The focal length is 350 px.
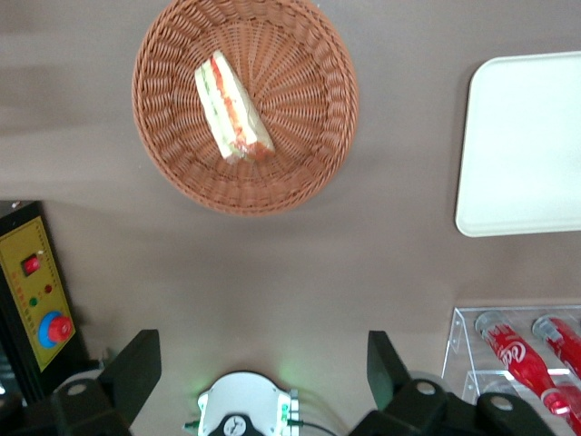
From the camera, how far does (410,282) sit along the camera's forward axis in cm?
61.8

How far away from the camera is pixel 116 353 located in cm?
68.7

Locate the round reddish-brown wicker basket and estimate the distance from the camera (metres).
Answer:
[309,146], 0.514 metres

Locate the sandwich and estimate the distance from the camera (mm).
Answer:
[231,109], 416 mm

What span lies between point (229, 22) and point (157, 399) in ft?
2.349

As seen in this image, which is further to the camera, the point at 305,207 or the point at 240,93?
the point at 305,207

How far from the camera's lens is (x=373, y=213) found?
0.569m

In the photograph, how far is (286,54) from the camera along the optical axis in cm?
46.6

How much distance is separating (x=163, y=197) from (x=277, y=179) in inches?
7.34

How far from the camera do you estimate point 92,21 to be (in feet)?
1.533

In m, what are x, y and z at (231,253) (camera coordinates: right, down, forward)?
(-0.104, 0.053, 0.599)

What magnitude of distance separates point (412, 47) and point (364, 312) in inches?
17.15

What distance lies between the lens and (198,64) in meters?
0.473

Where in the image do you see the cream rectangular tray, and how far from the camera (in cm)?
(526, 146), 52.5 cm

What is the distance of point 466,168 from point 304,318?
1.225 ft

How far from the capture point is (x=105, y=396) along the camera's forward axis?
105 mm

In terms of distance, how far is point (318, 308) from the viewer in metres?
0.641

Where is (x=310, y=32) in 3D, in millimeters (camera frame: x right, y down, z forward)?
(21, -235, 433)

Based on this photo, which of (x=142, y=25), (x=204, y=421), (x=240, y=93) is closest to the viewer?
(x=240, y=93)

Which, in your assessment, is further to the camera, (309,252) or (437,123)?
(309,252)
